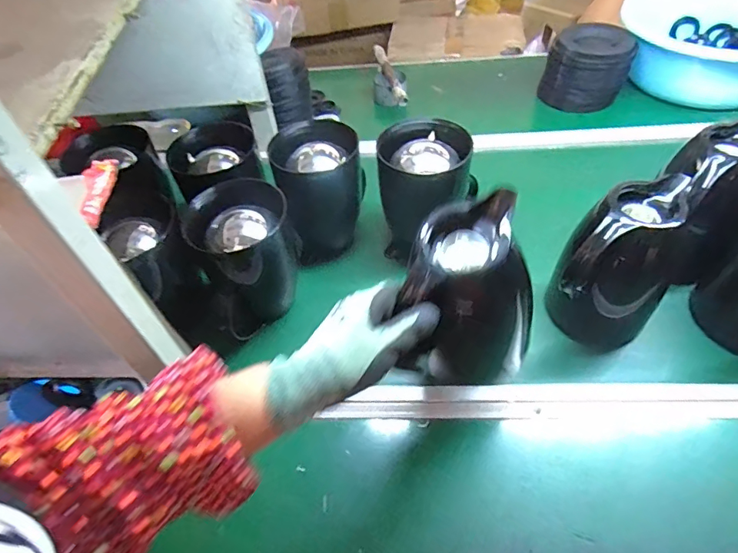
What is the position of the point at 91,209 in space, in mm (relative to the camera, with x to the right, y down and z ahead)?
(-224, -54, 366)

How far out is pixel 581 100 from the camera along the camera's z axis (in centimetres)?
102.6

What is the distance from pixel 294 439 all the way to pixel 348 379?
0.269 metres

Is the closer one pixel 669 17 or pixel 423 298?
pixel 423 298

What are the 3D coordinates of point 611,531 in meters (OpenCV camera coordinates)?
(0.251, 0.265, 0.492)

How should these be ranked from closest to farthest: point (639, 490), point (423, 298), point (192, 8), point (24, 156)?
1. point (24, 156)
2. point (423, 298)
3. point (639, 490)
4. point (192, 8)

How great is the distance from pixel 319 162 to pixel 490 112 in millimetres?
570

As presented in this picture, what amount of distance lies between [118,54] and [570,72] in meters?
0.890

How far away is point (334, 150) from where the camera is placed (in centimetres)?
69.0

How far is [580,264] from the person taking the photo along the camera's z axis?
52.2cm

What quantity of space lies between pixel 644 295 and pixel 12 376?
0.803m

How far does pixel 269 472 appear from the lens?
538 millimetres

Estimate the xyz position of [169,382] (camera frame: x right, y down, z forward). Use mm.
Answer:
(-142, 75, 326)

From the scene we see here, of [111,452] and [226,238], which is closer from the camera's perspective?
[111,452]

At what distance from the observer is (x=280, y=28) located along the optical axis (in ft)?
4.652

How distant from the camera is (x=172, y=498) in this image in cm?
31.4

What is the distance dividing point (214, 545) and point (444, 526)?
24.7 cm

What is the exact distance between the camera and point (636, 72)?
0.977 meters

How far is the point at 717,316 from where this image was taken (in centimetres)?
62.6

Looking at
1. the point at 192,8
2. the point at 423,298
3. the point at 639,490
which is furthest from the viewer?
the point at 192,8

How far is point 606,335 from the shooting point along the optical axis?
2.020 ft

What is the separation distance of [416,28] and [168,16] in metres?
1.025

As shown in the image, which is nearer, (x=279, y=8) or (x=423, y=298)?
(x=423, y=298)
